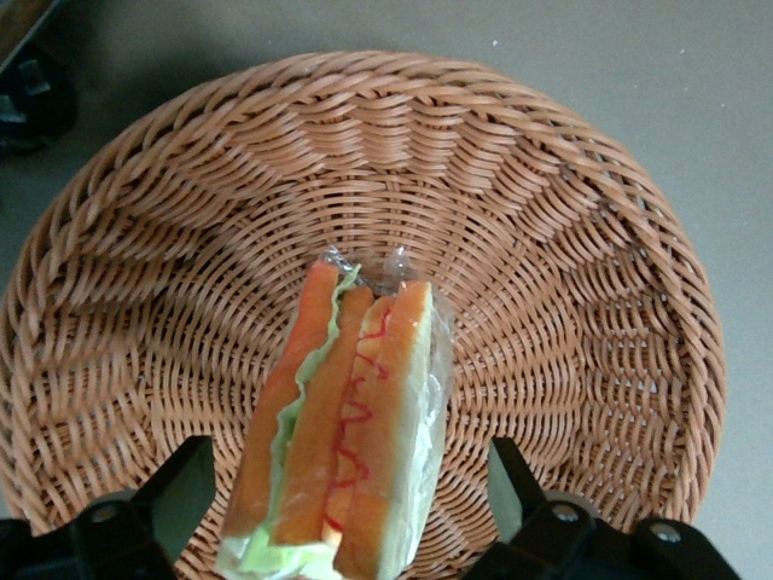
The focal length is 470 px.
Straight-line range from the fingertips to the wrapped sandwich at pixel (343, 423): 3.2 cm.
